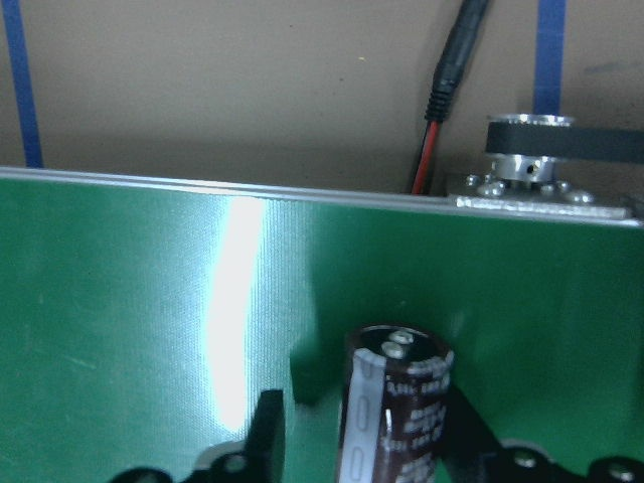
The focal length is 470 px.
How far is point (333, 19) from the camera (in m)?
0.194
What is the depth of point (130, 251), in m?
0.161
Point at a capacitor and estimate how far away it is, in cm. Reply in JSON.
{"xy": [396, 384], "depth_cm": 12.1}
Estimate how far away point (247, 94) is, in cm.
20.8
